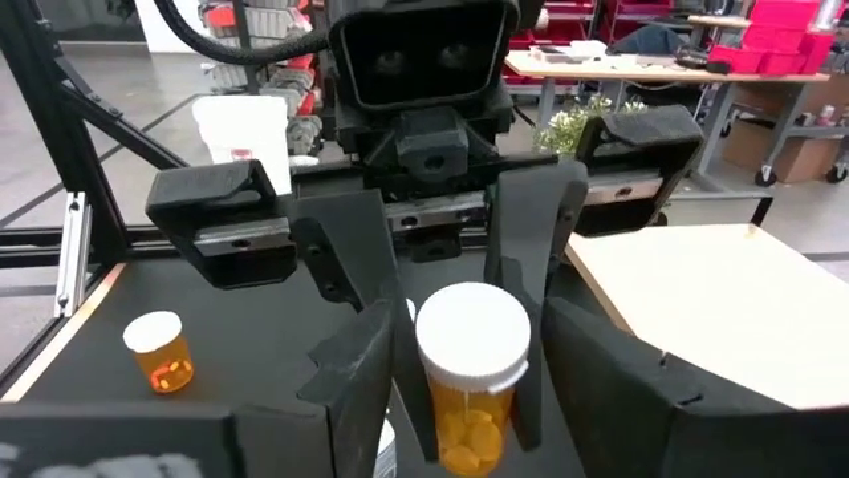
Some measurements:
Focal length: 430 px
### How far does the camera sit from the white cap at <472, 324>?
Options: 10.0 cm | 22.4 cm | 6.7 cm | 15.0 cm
10.0 cm

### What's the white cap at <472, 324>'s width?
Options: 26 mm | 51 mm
26 mm

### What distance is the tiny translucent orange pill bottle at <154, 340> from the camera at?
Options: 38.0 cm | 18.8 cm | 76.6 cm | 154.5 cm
38.0 cm

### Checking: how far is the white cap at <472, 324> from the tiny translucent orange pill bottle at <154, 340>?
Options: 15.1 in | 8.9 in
15.1 in

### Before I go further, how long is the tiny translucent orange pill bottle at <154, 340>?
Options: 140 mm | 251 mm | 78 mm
78 mm

